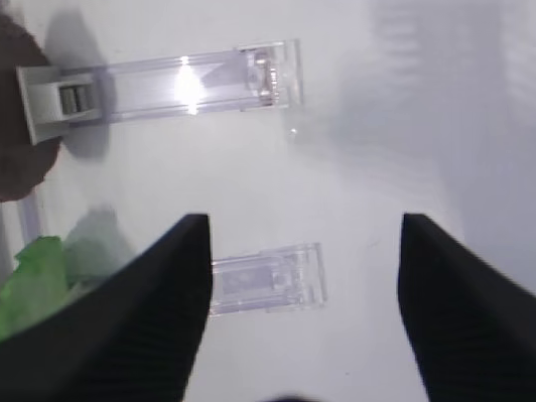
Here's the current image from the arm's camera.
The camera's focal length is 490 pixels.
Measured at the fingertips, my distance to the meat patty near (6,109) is 18 cm.
